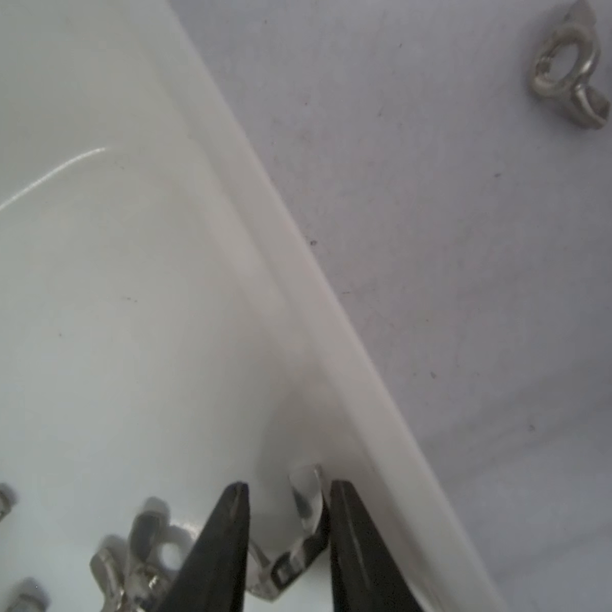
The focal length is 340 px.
If the box near (x=25, y=343) were shoved to the right across the picture, would it head toward the edge or the middle?
The middle.
Would the box near (x=25, y=343) appear on the right or left if this photo were shown unmirrored?
Left.
